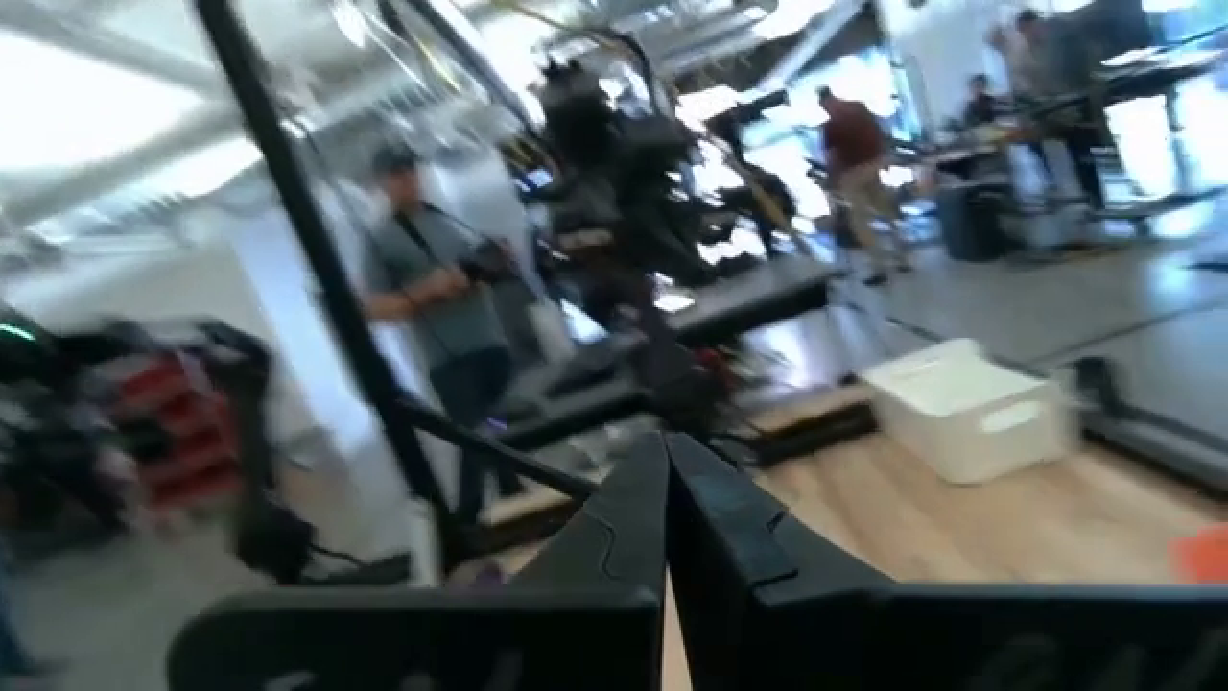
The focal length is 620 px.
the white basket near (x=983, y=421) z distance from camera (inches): 23
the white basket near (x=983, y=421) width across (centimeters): 18
